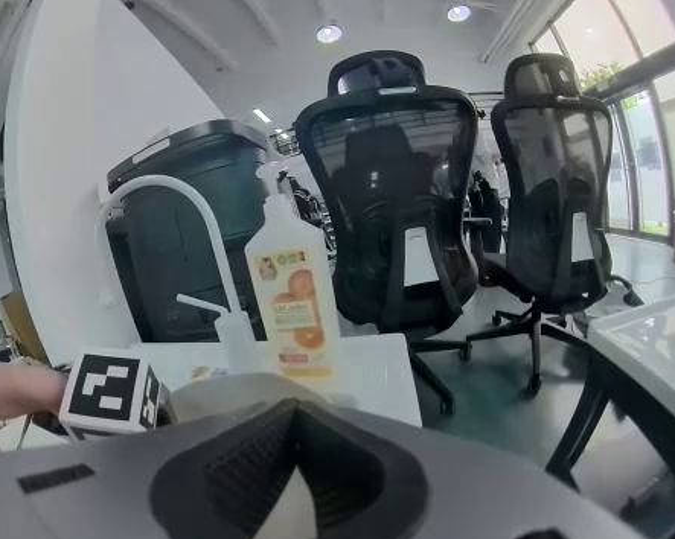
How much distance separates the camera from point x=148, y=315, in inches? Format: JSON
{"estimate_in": 22.6}
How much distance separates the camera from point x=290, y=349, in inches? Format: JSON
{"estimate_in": 11.4}
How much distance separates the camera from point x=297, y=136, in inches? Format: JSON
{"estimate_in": 22.0}
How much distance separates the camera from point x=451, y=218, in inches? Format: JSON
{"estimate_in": 27.1}
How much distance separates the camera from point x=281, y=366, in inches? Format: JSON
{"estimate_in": 11.8}
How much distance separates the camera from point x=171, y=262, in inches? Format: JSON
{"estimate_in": 21.6}
